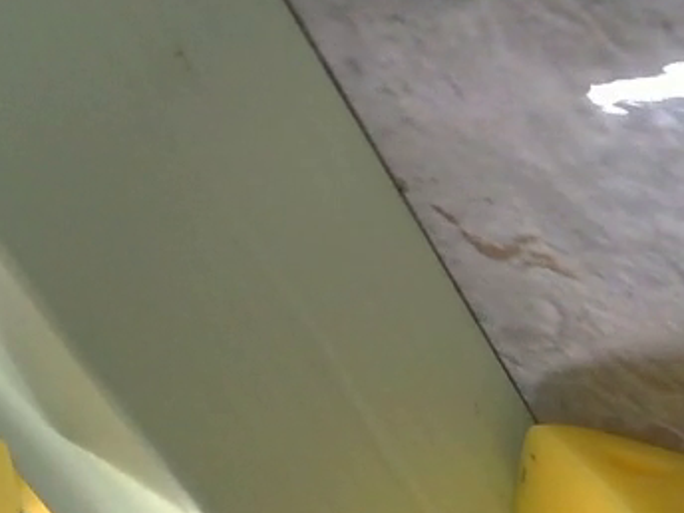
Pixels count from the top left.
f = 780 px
how far away is the point at <175, 78> from the camera in this shot
Answer:
7.0 cm.
Say how far the point at <175, 78> is from the point at <203, 88>.
Answer:
0.3 cm.
Is the point at <597, 130> or the point at <404, 241> the nearer one?
Answer:
The point at <597, 130>.
Find the depth of the point at <402, 281>.
Answer:
8.9 cm.
What's the distance from my viewpoint to the point at <559, 446>?
Answer:
8.9 cm.
Camera-to-point at <203, 88> range?
Answer:
7.2 cm.
how far away is the point at <193, 6> from the camera in this shot
Answer:
7.1 cm.
